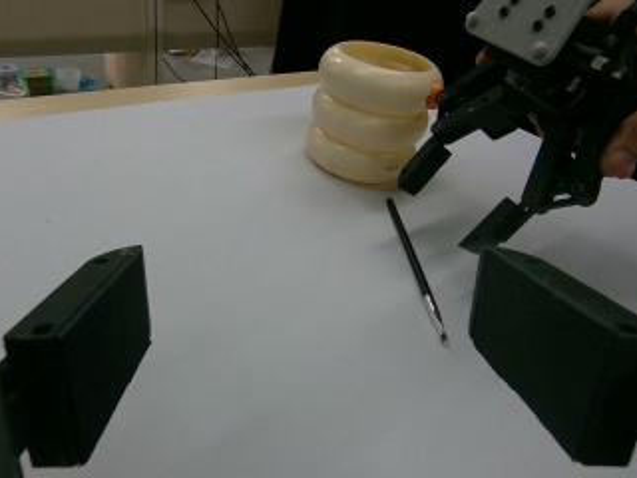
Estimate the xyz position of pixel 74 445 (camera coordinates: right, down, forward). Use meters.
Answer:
(-0.039, 0.033, 0.065)

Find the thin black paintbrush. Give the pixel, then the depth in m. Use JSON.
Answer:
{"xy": [417, 267], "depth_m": 0.312}

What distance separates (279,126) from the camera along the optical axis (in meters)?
0.462

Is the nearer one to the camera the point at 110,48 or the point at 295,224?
the point at 295,224

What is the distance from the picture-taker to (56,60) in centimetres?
191.7

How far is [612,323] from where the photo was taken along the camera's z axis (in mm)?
73

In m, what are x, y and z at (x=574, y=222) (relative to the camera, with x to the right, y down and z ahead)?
(0.235, -0.016, 0.423)

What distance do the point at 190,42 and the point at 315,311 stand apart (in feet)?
5.622

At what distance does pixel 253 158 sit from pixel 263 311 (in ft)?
0.611

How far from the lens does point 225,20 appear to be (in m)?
1.689

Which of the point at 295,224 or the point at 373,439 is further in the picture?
the point at 295,224

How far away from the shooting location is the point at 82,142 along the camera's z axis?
14.15 inches

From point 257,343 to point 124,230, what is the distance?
127 mm

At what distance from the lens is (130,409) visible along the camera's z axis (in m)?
0.190

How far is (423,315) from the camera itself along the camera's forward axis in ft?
0.924

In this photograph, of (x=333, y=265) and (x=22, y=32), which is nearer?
(x=333, y=265)

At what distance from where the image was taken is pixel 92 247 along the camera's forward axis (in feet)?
0.866

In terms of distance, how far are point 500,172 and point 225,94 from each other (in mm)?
320
